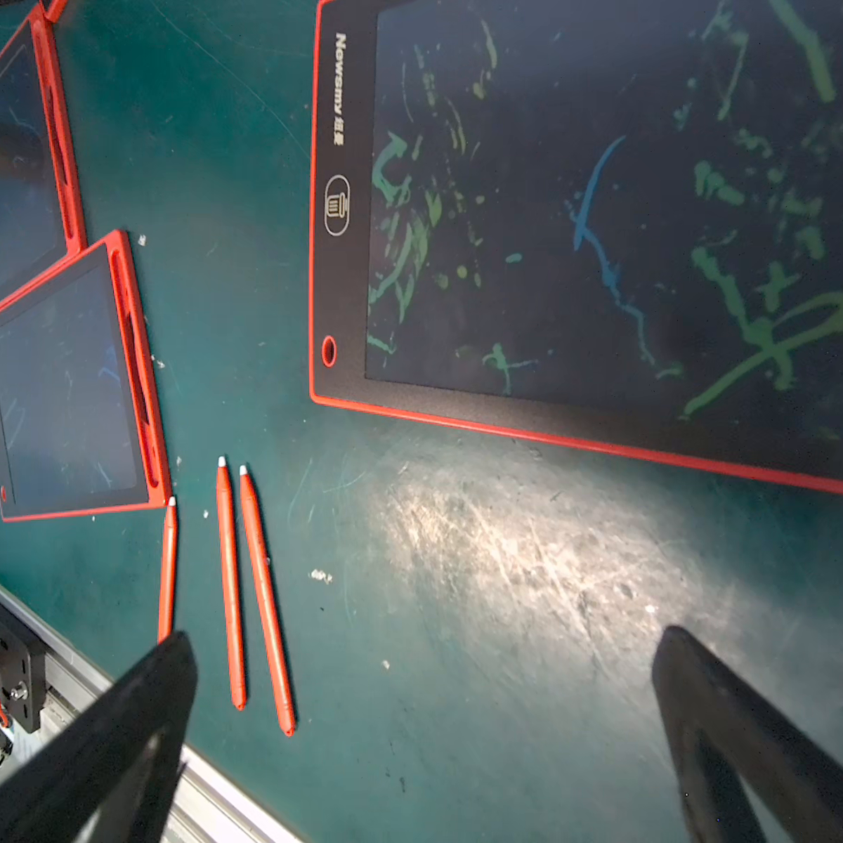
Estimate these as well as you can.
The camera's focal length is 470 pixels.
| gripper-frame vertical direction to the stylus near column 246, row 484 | down |
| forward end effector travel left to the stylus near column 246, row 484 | 11.9 centimeters |
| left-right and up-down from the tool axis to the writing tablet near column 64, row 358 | left by 22.8 centimeters, down by 2.9 centimeters |
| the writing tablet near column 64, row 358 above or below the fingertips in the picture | above |
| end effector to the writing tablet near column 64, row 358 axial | 21.8 centimeters |
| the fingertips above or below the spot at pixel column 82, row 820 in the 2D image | above |
